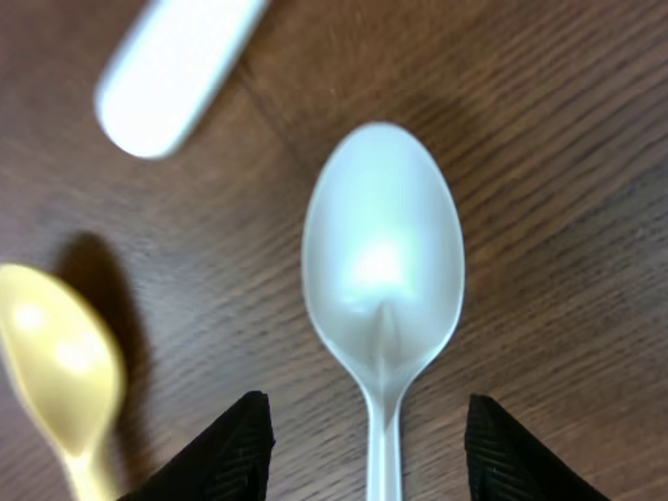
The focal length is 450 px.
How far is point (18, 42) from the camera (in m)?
0.115
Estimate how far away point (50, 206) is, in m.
0.124
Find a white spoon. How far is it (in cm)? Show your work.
Pixel: (382, 258)
Endpoints: (309, 312), (458, 312)
Apparent size = 458 - 309 = 149 px
Physical size ≈ 3.8 cm
Distance from the camera = focal length × physical size / apparent size = 450 × 3.8 / 149 = 11.5 cm
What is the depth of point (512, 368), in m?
0.117
